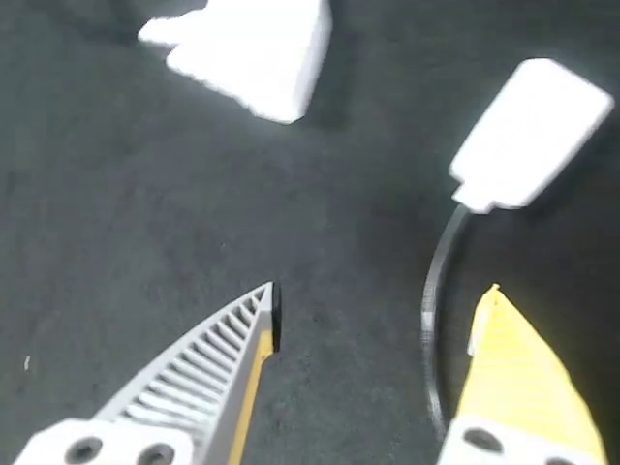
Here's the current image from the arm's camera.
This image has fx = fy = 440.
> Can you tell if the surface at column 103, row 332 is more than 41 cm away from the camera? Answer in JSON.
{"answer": false}
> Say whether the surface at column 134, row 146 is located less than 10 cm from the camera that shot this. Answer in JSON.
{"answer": false}
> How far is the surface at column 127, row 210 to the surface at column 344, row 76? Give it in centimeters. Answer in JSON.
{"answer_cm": 11.8}
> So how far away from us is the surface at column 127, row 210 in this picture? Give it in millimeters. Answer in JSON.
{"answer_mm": 209}
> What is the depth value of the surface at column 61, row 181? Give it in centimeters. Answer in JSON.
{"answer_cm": 21.8}
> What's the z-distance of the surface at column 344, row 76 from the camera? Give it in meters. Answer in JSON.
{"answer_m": 0.192}
